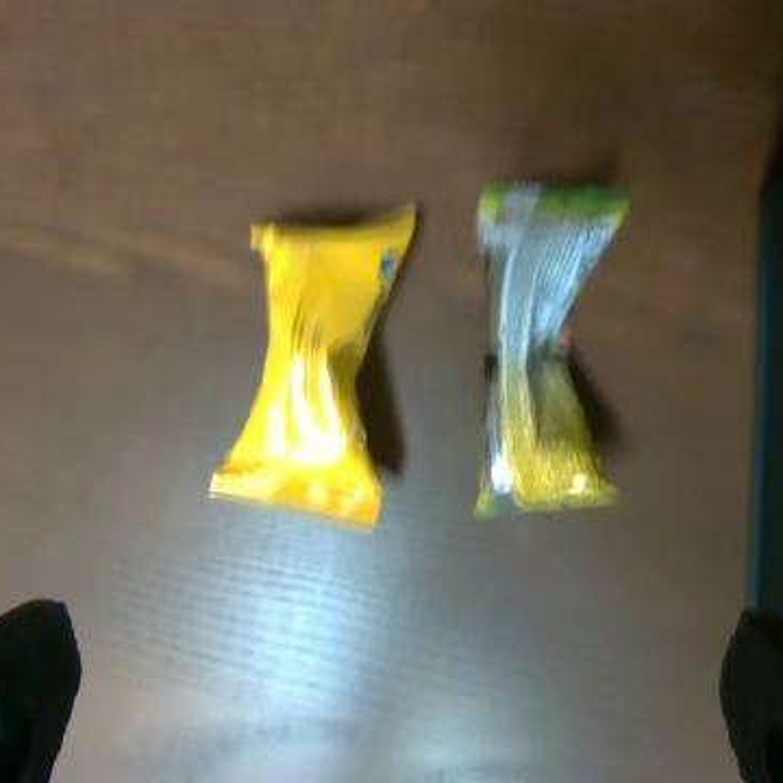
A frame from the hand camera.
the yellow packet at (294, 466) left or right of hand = left
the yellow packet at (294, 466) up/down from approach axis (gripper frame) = down by 6.7 cm
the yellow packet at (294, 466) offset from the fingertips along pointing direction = 15.2 cm
